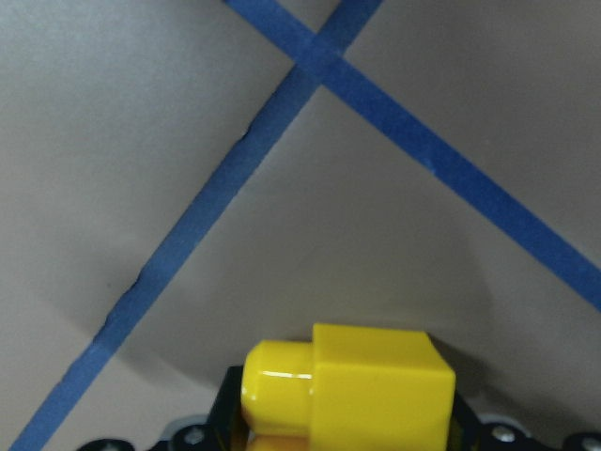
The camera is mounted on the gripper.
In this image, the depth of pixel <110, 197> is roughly 14.6 cm.
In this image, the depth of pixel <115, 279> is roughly 15.0 cm.
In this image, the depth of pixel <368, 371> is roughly 11.9 cm.
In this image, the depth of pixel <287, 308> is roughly 14.9 cm.
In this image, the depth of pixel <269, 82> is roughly 13.7 cm.
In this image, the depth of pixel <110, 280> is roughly 15.0 cm.
